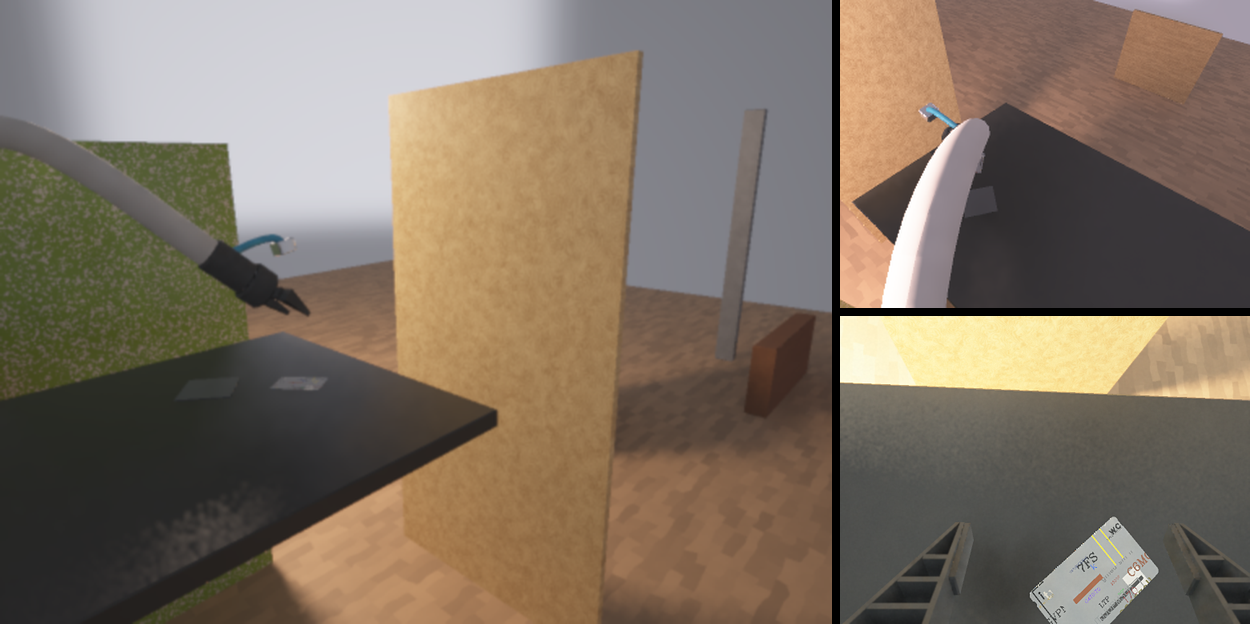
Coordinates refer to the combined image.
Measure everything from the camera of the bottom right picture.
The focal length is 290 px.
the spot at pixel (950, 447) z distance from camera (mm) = 214
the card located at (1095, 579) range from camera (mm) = 210
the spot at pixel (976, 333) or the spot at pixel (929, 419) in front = spot at pixel (929, 419)
